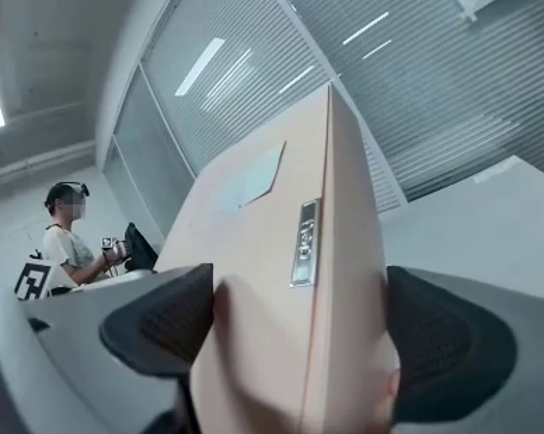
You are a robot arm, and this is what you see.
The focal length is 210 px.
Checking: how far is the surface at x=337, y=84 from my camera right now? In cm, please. Around 64.5 cm
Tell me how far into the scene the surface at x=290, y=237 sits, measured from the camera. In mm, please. Around 92 mm
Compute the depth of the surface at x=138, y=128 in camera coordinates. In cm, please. Around 156.5 cm
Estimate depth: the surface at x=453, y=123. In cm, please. Around 51.5 cm
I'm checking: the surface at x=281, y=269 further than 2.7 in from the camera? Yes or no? Yes
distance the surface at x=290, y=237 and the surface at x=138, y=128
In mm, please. Around 2015 mm
